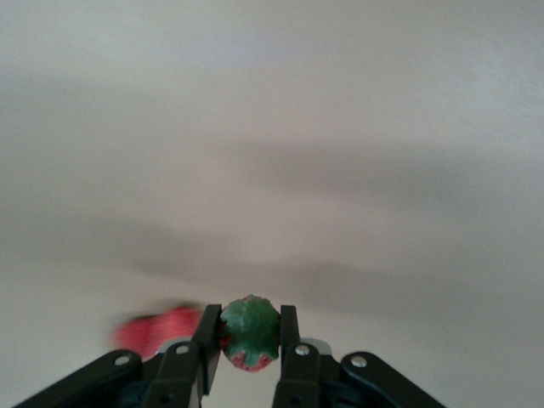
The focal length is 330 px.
Prompt: The spot at pixel (159, 393) is how far from the camera?
[a] 3.5 inches
[b] 1.6 inches
[c] 7.7 inches
[d] 0.7 inches
Response: a

Prompt: Need to know if the spot at pixel (453, 362) is further from the camera than the spot at pixel (304, 76).
[a] No
[b] Yes
Response: b

Prompt: At what distance from the camera does the spot at pixel (454, 341) appear?
[a] 9.6 inches
[b] 15.7 inches
Response: a

Prompt: Need to know if the spot at pixel (230, 195) is further from the camera than the spot at pixel (101, 351).
[a] No
[b] Yes
Response: a

Prompt: What's the 3D distance the spot at pixel (159, 393) to the spot at pixel (454, 341)?
[a] 4.8 inches
[b] 9.1 inches
[c] 2.6 inches
Response: b

Prompt: Measure how far the spot at pixel (453, 362) and the spot at pixel (230, 195) are from each other.
[a] 8.3 inches
[b] 15.0 inches
Response: a

